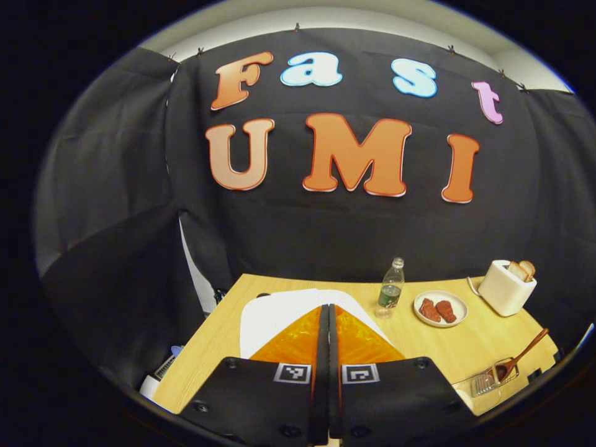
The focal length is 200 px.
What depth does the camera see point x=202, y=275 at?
Approximately 37.4 inches.
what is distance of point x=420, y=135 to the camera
Approximately 19.8 inches.
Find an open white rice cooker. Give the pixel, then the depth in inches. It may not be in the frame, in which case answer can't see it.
can't see it
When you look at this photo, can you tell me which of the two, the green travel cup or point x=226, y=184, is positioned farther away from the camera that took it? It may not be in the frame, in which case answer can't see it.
can't see it
